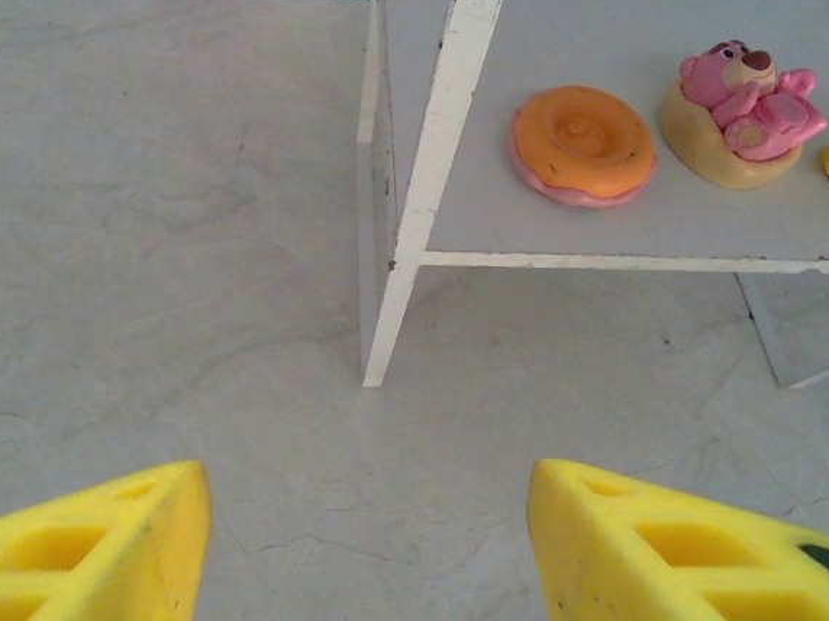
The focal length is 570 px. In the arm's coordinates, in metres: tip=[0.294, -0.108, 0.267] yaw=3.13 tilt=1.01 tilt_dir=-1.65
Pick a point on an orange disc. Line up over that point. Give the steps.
Orange disc: pixel (583, 144)
Where the gripper would land: (317, 581)
Gap right in the image ≈ 0.096 m
Gap up in the image ≈ 0.148 m
Image right, in the arm's axes = (cos(yaw), sin(yaw)) = (cos(3.13), sin(3.13)) = (-1.000, 0.012)
Image up, in the arm's axes = (-sin(yaw), cos(yaw)) = (-0.012, -1.000)
Move = gap right × image right + gap up × image up = 0.096 × (-1.000, 0.012) + 0.148 × (-0.012, -1.000) = (-0.098, -0.147) m
New position = tip + move = (0.294, -0.108) + (-0.098, -0.147) = (0.196, -0.255) m
Length of the move = √((-0.098)² + (-0.147)²) = 0.177 m
Lined up already (within 0.02 m)? 0.177 ≥ 0.02, so no
